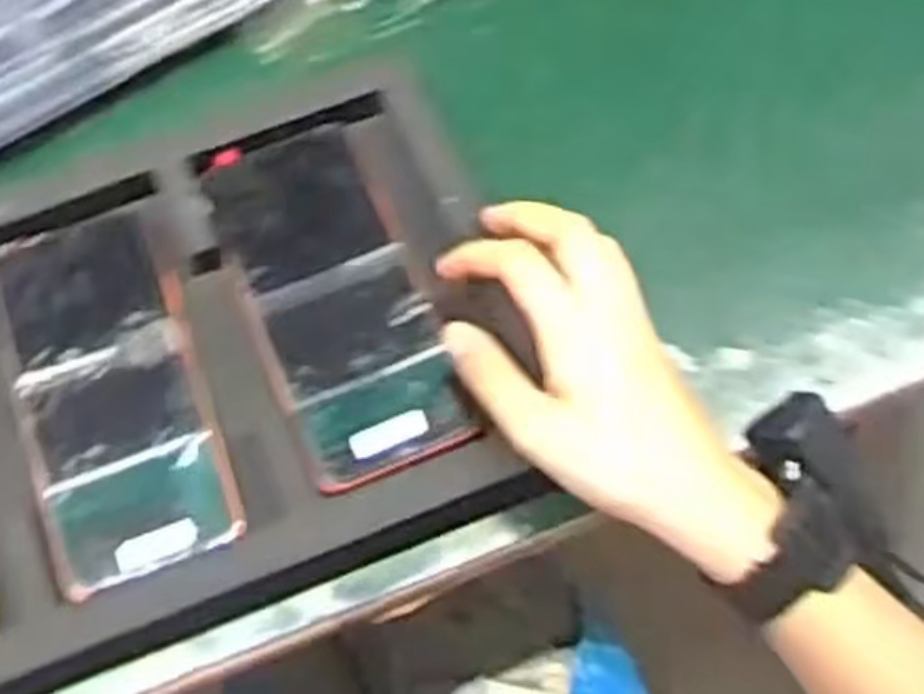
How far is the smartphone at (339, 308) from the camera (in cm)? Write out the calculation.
Edge pixels: (273, 144), (405, 465)
Physical size parallel to the image plane ≈ 15.8 cm
Size in pixels = √((405 − 273)² + (465 − 144)²) = 347 px
Focal length ≈ 1250 px
Depth = focal length × physical size ÷ size in pixels = 1250 × 15.8 ÷ 347 = 56.9 cm
